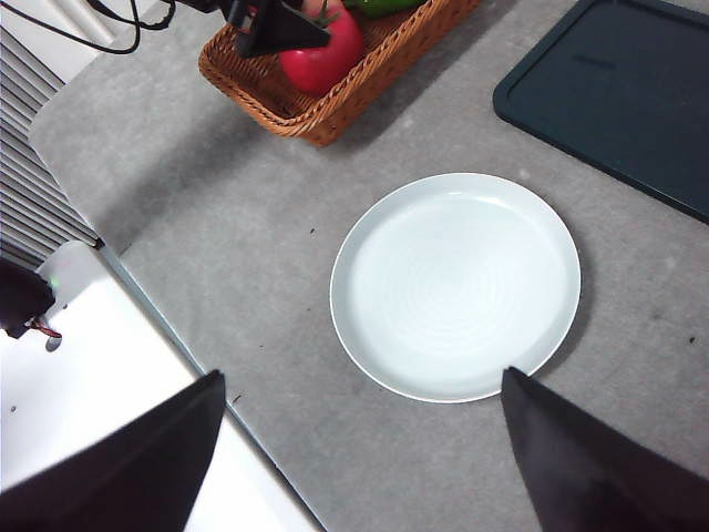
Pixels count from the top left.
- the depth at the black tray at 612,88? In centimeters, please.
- 41.2 cm from the camera.
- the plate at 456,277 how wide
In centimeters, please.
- The plate at 456,277: about 18.5 cm.
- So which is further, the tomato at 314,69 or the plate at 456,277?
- Farther: the tomato
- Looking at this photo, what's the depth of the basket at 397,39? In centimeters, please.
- I'd say 43.4 cm.
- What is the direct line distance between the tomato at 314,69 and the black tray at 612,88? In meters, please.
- Approximately 0.262 m.
